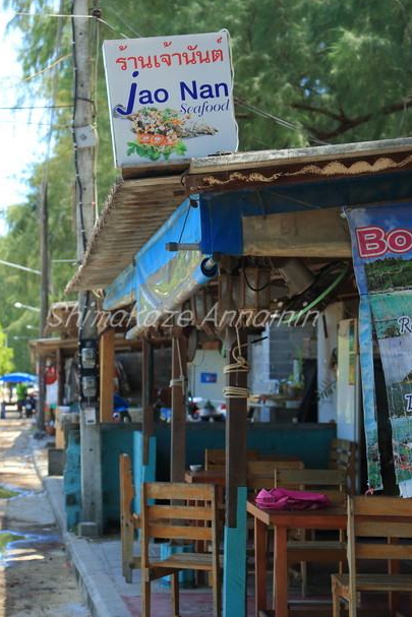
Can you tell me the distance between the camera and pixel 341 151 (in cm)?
520

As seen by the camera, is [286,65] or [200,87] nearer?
[200,87]

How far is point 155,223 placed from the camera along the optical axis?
771 centimetres

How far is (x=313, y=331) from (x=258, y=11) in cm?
570

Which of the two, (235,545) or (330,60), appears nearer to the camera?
(235,545)

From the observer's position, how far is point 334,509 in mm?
6618

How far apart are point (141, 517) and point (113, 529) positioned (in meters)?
5.66

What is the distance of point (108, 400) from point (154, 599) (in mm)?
4736

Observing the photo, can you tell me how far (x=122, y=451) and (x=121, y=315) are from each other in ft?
6.03

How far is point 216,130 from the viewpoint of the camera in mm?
6440

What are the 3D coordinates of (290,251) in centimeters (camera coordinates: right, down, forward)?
(53, -36, 591)

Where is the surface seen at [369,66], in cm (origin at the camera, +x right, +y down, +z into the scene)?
(226, -334, 1293)

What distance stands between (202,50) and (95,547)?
6.31 m

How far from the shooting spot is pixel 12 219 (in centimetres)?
4193

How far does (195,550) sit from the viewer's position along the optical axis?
308 inches

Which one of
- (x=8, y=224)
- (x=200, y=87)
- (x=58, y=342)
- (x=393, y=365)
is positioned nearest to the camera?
(x=393, y=365)

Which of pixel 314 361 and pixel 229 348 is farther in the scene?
pixel 314 361

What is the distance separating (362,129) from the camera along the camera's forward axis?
1439 cm

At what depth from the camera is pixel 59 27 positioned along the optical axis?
14.7 metres

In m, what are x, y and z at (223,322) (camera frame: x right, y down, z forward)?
(0.12, 0.10, 6.21)

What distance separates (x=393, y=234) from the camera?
5650 mm

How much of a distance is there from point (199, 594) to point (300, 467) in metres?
1.63

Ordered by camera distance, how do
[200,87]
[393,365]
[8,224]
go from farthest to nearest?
[8,224]
[200,87]
[393,365]
